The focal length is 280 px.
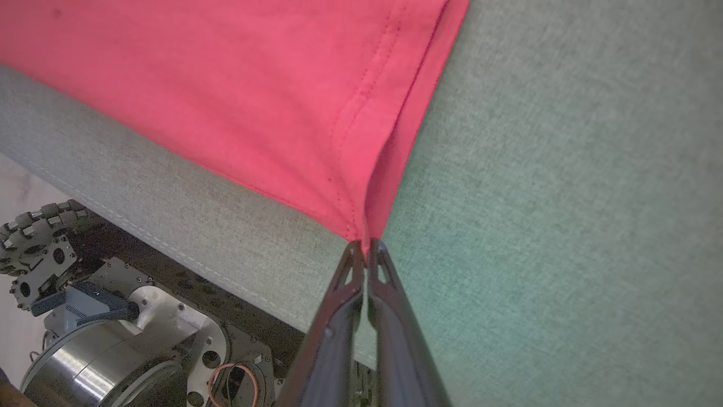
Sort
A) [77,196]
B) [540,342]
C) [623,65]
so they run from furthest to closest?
1. [77,196]
2. [540,342]
3. [623,65]

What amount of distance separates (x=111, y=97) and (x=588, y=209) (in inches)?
9.03

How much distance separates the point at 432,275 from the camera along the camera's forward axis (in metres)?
0.130

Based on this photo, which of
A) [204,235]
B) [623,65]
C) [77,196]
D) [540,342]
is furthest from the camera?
[77,196]

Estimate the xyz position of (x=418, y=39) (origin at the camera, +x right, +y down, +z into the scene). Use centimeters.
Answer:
(2.2, -7.2, 10.7)

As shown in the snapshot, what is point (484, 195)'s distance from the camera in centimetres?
11.8

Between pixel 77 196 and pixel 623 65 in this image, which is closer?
pixel 623 65

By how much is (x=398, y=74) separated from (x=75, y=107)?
193mm

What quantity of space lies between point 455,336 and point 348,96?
4.73 inches

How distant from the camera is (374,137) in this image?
0.113 meters

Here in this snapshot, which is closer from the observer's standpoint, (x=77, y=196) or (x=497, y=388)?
(x=497, y=388)

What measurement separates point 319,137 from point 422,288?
0.083 m

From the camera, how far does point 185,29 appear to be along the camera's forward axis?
12.3 centimetres

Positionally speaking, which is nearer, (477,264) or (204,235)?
(477,264)

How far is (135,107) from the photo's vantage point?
136 mm

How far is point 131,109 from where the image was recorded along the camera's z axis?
136mm

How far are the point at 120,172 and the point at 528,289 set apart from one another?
0.230 meters

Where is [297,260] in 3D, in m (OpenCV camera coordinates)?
(-0.034, 0.018, 0.146)

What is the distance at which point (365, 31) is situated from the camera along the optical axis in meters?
0.111

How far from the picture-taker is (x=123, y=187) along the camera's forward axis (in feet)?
0.545

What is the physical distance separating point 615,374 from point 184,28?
25.0 cm

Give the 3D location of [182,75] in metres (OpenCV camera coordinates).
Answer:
(-0.084, -0.071, 0.129)

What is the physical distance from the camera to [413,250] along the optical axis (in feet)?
0.425
